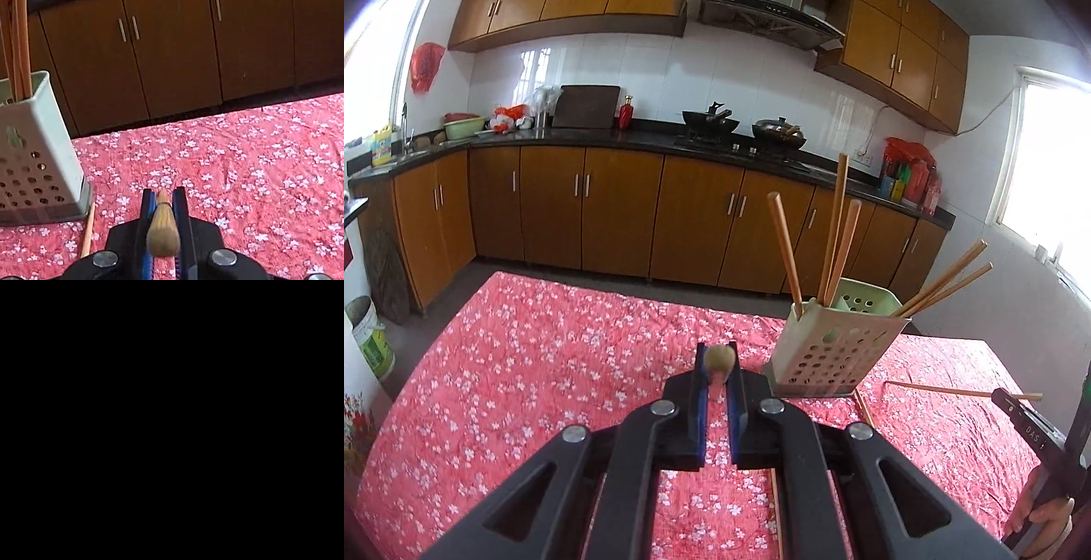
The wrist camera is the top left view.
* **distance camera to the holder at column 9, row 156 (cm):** 26
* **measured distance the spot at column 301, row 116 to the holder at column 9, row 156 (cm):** 36
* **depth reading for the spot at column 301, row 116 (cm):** 40
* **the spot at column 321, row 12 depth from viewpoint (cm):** 136
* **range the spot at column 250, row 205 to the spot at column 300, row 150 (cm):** 10
